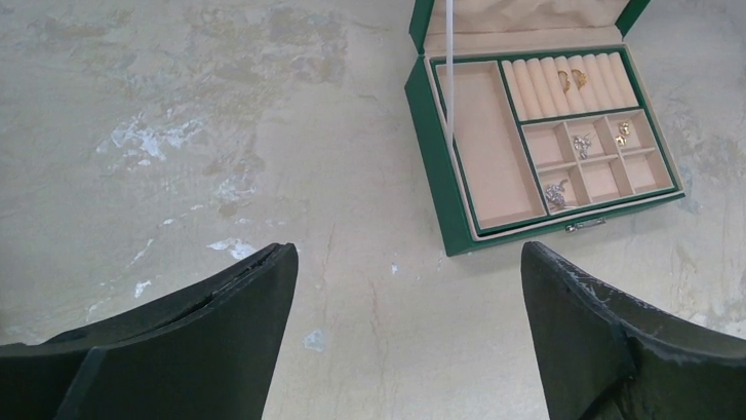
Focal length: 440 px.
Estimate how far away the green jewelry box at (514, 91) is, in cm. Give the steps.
Real size ≈ 23.9 cm
Edges: (406, 91), (644, 91)
Size in pixels = 644 - 406 = 238 px
Distance from the camera = focal length * real size / size in pixels = 440 * 23.9 / 238 = 44.2 cm
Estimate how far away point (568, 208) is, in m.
0.38
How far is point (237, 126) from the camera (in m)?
0.38
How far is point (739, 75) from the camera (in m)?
0.58
